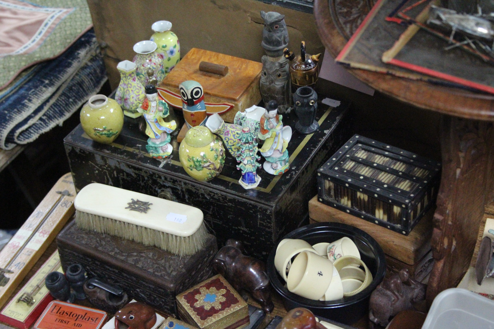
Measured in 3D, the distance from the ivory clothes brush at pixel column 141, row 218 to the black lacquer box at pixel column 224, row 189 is 112 millimeters.
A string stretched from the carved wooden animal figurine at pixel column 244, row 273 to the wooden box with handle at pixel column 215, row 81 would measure 285 millimeters.
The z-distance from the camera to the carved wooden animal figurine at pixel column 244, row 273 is 1004 millimeters.
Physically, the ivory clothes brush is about 177 millimeters in length.
